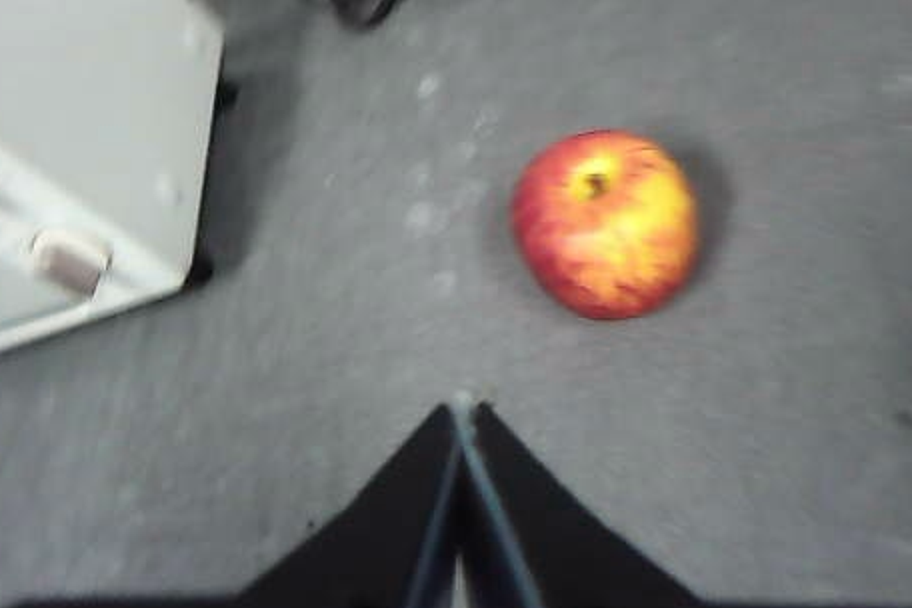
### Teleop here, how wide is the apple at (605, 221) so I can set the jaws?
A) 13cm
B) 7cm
B

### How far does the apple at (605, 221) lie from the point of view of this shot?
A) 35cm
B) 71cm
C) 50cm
A

